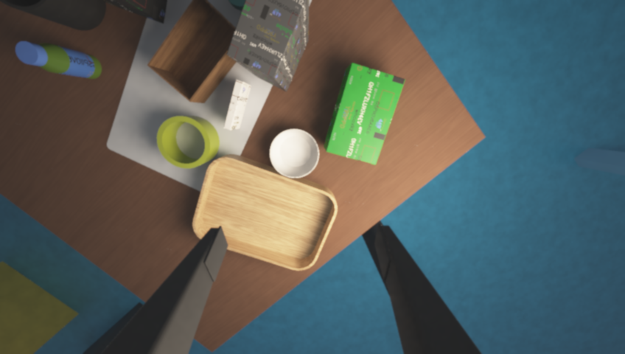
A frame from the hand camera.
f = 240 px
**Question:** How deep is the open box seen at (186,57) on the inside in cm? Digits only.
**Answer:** 5.6

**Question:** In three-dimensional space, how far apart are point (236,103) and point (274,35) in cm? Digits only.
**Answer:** 16.3

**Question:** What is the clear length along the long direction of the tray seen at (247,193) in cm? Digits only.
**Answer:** 25.6

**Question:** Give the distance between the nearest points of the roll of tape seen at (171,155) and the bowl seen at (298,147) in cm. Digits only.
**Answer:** 10.6

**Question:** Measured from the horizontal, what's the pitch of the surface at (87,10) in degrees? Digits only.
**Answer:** 89

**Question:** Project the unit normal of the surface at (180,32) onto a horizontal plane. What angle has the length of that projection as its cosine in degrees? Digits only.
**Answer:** 0

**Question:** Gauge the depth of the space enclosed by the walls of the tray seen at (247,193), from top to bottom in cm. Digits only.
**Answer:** 3.5

